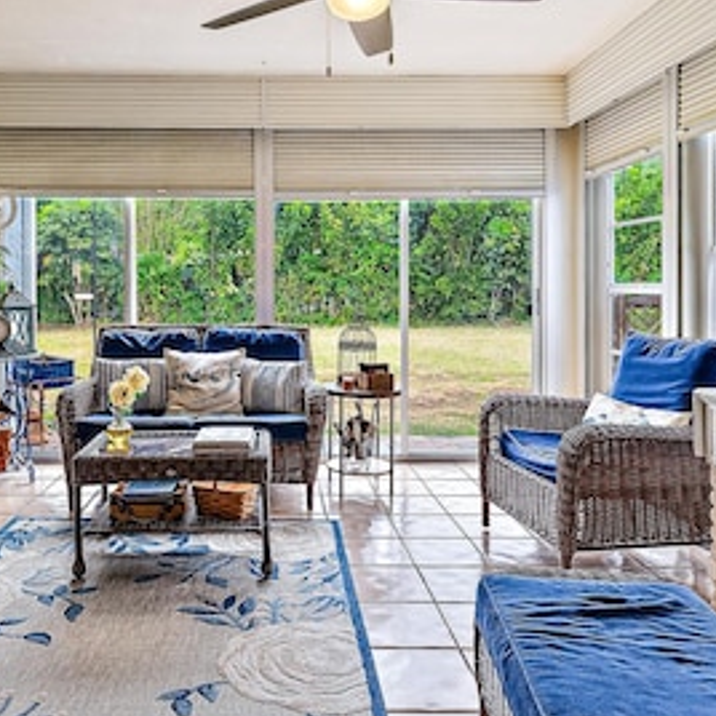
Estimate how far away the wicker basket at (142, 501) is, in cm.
307.8
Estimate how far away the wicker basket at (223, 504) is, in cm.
312.5
